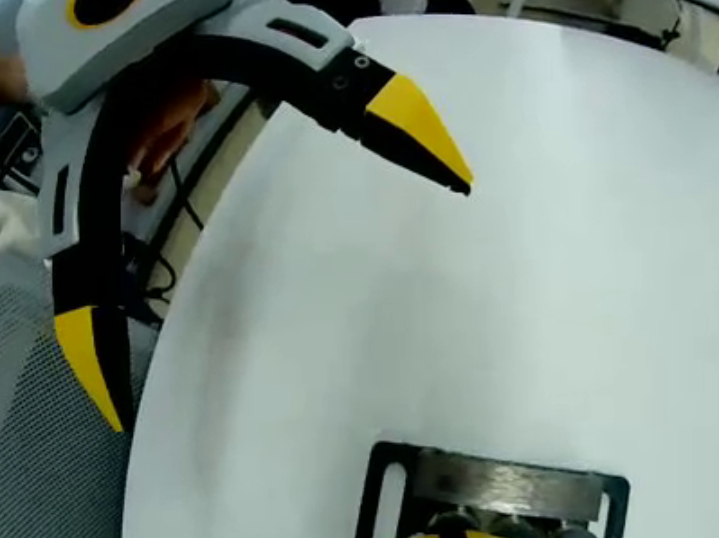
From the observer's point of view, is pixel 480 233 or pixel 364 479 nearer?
pixel 364 479

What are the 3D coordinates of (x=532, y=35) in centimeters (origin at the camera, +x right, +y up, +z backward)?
(17.7, 29.2, -36.0)

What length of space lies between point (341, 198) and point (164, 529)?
255 millimetres

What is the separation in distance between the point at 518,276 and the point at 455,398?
0.266 ft

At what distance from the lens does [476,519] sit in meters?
0.112

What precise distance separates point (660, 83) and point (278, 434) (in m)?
0.479

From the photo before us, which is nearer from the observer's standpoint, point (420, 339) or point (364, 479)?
point (364, 479)

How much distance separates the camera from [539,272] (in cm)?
20.6

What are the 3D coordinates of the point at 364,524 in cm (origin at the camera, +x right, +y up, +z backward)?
(-0.3, -12.3, -15.8)

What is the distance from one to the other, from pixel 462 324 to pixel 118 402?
17.1 cm

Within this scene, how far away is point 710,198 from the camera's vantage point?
0.205 metres

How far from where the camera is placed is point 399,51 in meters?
0.376

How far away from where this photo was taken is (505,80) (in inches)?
12.30

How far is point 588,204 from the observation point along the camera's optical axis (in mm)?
223

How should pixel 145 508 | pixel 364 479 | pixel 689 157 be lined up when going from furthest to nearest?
pixel 689 157 → pixel 145 508 → pixel 364 479

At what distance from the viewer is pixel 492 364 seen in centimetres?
18.6

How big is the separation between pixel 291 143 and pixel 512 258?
0.214 metres

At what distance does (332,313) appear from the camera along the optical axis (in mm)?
225

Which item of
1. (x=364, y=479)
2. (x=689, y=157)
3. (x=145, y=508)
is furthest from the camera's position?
(x=689, y=157)

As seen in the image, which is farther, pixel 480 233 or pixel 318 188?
pixel 318 188

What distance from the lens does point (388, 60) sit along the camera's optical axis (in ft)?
1.207

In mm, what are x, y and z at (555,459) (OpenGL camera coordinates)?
(95, -92, -152)

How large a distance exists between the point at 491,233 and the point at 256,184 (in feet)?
0.622
